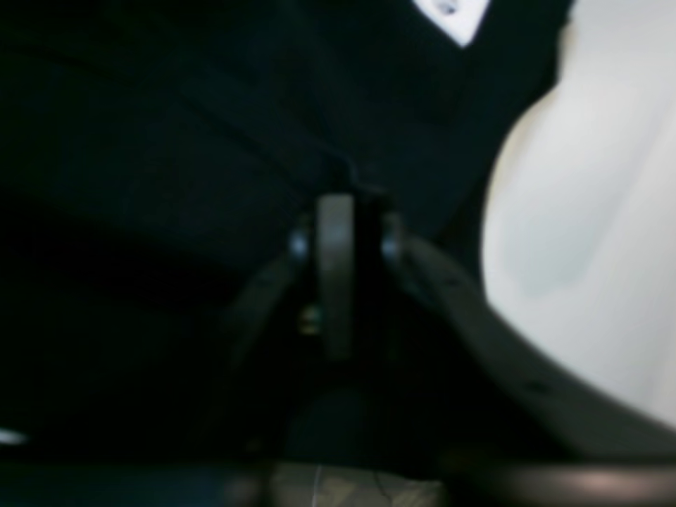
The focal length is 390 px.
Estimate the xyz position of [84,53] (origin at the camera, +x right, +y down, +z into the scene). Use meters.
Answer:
(-0.083, -0.066, 0.131)

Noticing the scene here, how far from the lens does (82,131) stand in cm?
13.1

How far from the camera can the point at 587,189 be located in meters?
0.193

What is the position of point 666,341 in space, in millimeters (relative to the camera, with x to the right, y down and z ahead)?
(193, 52, 215)

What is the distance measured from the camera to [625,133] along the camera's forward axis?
19.6 cm

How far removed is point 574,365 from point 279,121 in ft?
0.630

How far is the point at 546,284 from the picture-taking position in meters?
0.192

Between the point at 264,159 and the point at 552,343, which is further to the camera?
the point at 552,343

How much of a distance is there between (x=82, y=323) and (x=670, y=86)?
0.988 ft

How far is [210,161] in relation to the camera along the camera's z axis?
0.459 feet

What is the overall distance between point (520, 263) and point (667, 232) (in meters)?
0.101

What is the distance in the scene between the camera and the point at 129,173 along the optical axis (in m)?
0.134

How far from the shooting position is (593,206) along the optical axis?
19.5 cm

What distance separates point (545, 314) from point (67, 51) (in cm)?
22.7

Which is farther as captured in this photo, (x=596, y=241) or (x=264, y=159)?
(x=596, y=241)

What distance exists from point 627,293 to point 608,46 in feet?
0.431

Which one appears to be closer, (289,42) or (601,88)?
(289,42)

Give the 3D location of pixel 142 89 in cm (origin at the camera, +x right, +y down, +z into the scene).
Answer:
(-6.7, -5.6, 13.6)

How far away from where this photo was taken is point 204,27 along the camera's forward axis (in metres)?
0.137

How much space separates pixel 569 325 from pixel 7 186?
0.244 m

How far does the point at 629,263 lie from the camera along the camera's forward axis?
0.667ft
